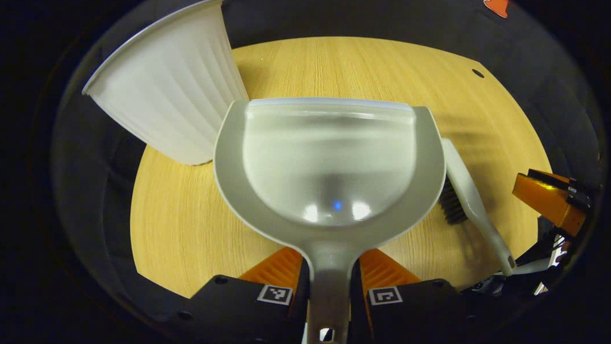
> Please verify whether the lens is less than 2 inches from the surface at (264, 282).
No.
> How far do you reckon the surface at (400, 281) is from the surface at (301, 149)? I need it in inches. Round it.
~5 inches
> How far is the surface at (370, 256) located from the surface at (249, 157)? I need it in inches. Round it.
Somewhere around 5 inches.
